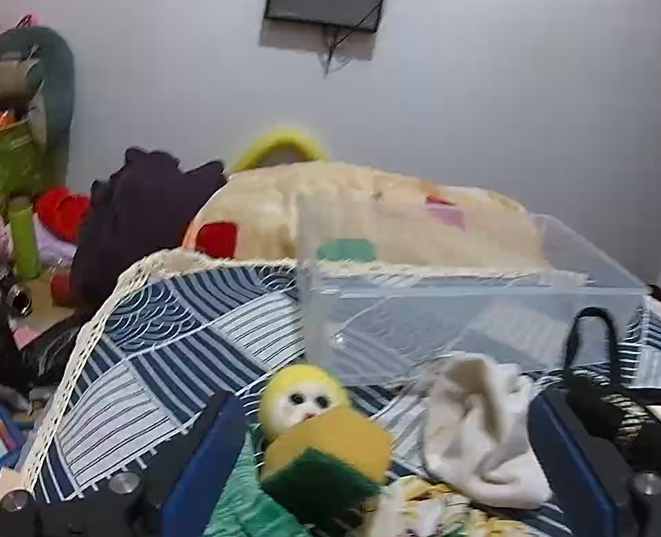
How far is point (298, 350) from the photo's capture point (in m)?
0.294

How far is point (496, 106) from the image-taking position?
1.497m

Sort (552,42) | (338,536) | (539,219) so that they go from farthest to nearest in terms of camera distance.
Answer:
1. (552,42)
2. (539,219)
3. (338,536)

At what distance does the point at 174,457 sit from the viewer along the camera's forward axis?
3.19 inches

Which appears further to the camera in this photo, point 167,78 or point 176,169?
point 167,78

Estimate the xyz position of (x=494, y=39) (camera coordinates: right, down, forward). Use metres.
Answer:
(0.593, -0.879, 1.367)

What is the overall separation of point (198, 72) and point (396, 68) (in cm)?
72.4

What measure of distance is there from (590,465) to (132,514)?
9.2 cm

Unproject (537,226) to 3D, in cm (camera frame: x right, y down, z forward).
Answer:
(21.0, -4.4, 39.9)

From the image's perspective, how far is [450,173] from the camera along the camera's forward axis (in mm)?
1625

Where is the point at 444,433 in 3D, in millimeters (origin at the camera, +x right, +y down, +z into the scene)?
(60, 89, 212)

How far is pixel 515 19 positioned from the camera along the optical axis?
4.341 ft

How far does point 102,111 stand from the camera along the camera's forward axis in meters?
1.415

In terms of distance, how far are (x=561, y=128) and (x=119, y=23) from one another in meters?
1.819

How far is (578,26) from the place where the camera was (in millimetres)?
1321

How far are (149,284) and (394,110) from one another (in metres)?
1.338

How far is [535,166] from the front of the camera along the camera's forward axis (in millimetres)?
1618

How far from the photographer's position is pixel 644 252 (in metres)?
1.852

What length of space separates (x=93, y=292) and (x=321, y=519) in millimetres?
625

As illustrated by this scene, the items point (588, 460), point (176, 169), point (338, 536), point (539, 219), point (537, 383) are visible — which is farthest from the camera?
point (176, 169)

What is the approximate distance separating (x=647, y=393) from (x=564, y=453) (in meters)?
0.190

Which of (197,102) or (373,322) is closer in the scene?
(373,322)

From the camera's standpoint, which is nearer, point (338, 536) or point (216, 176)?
point (338, 536)
